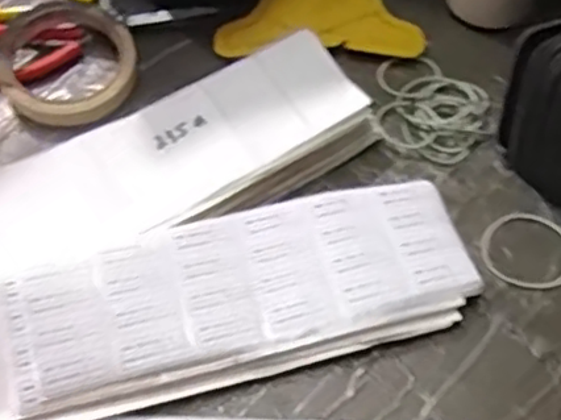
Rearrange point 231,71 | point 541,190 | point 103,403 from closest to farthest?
point 103,403 < point 541,190 < point 231,71

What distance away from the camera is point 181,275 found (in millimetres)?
443

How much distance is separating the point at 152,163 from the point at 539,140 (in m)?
0.239

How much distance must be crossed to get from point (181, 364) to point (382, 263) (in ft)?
0.425

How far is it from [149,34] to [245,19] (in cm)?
7.2

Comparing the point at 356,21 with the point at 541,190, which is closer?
the point at 541,190

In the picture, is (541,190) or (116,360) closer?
(116,360)

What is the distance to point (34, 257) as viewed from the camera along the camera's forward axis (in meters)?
0.455

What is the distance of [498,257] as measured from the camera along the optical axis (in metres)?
0.466

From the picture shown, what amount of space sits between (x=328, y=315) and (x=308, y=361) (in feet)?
0.094

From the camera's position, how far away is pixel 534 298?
1.472 feet

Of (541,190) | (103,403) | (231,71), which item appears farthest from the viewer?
(231,71)

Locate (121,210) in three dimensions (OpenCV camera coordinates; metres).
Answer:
(-0.096, 0.000, 0.471)

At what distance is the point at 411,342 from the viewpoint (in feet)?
1.431

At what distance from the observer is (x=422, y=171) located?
20.04 inches

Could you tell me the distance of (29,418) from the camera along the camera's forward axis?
41.4 centimetres

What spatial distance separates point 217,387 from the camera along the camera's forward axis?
0.422 metres

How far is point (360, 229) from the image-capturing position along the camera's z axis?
46.3 centimetres

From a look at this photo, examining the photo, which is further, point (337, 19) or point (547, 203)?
point (337, 19)

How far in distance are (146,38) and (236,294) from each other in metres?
0.237

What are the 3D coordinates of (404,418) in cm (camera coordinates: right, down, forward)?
(6.9, 11.5, 41.5)

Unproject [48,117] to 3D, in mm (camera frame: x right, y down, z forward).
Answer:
(-156, -61, 532)

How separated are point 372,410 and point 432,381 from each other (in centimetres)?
3.9
